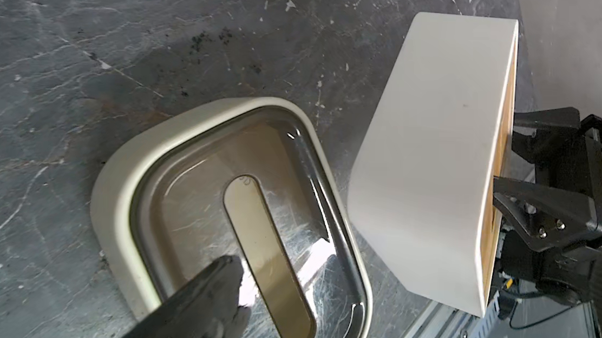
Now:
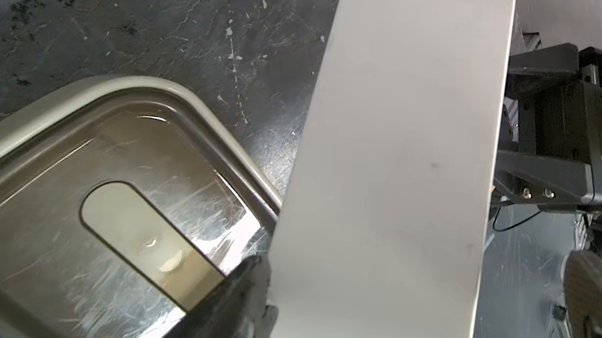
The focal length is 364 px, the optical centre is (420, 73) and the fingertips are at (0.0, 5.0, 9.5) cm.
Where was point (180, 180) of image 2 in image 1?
[287, 188]
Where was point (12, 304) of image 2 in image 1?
[172, 253]
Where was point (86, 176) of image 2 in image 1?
[234, 166]
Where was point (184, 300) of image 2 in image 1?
[267, 295]
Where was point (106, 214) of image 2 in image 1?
[237, 200]
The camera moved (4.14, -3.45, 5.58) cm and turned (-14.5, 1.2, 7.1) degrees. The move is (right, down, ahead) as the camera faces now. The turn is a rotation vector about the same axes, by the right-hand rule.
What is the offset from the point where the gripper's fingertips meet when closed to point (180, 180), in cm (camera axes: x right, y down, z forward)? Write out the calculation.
Same point in image 1: (287, 188)
Lens distortion: small
With the camera's turn undone = (287, 188) rotated by (14.5, -1.2, -7.1) degrees = (294, 108)
Shift in x = 294 - 180 = 114 px
Pixels from centre = 294 - 420 = -126 px
Depth = (focal length · move right - pixels from centre · move ahead) / shift = (364 · 4.14 - (-126) · 5.58) / 114 = (1506.96 - (-703.08)) / 114 = 2210.04 / 114 = 19.4 cm
Right of the camera ≈ -12.9 cm
Down from the camera ≈ 5.4 cm
From the fingertips = (right, down, depth) - fingertips = (-12.9, 5.4, 19.4) - (0.0, 5.0, 9.5) = (-12.9, 0.4, 9.9) cm
Between the fingers? no
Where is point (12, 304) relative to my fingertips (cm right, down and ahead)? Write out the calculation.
Same point in image 1: (172, 253)
Lens distortion: small
With the camera's turn undone = (172, 253) rotated by (14.5, -1.2, -7.1) degrees = (202, 177)
Shift in x = 202 - 12 = 190 px
Pixels from centre = 202 - 420 = -218 px
Depth = (focal length · move right - pixels from centre · move ahead) / shift = (364 · 4.14 - (-218) · 5.58) / 190 = (1506.96 - (-1216.44)) / 190 = 2723.4 / 190 = 14.3 cm
Right of the camera ≈ -16.1 cm
Down from the camera ≈ 8.5 cm
From the fingertips = (right, down, depth) - fingertips = (-16.1, 8.5, 14.3) - (0.0, 5.0, 9.5) = (-16.1, 3.5, 4.8) cm
Between the fingers? no
